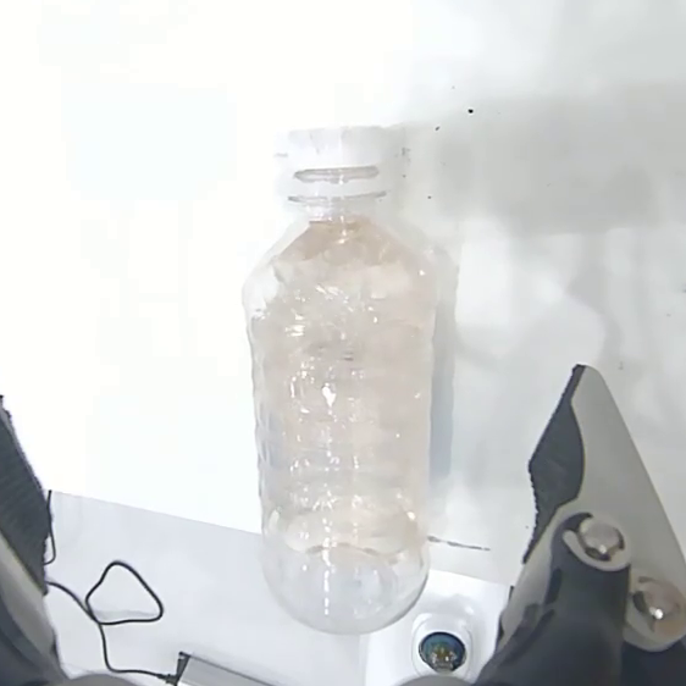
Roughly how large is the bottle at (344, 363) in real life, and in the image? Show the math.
Physical size ≈ 18.9 cm
Edges: (329, 129), (362, 631)
Apparent size = √((362 − 329)² + (631 − 129)²) = 503 px
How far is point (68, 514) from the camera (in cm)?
120.0
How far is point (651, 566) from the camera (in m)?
0.084
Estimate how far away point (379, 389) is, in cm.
20.1
